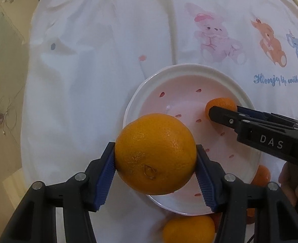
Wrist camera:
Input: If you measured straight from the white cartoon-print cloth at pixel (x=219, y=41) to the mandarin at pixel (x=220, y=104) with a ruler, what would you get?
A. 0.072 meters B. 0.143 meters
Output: B. 0.143 meters
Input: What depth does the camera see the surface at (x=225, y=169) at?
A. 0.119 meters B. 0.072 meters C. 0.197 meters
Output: C. 0.197 meters
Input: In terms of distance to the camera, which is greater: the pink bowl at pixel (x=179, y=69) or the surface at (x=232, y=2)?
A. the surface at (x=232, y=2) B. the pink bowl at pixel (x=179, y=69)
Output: A. the surface at (x=232, y=2)
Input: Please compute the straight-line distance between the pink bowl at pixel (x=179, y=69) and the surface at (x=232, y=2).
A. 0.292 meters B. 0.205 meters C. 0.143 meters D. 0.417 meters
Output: A. 0.292 meters
